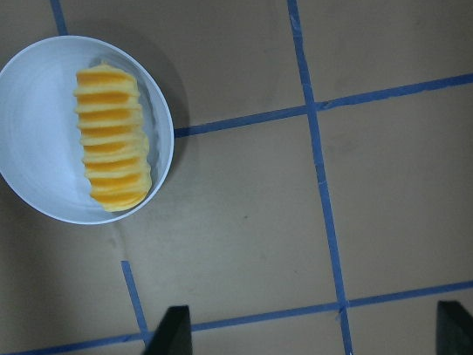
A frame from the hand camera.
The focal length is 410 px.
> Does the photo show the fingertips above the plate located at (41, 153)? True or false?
False.
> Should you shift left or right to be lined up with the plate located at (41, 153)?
Left, I think.
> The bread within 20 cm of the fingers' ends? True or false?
false
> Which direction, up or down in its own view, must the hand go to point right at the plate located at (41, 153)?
Looks like up.
